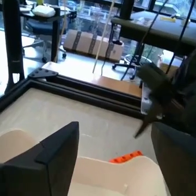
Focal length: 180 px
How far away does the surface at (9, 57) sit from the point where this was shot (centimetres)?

175.2 cm.

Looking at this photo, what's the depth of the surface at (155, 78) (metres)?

0.220 m.

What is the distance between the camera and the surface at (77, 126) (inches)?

3.9 in.

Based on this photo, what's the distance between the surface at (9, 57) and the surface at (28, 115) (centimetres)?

164.7 cm.

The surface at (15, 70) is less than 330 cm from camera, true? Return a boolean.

True

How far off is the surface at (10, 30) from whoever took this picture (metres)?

1.625 m.

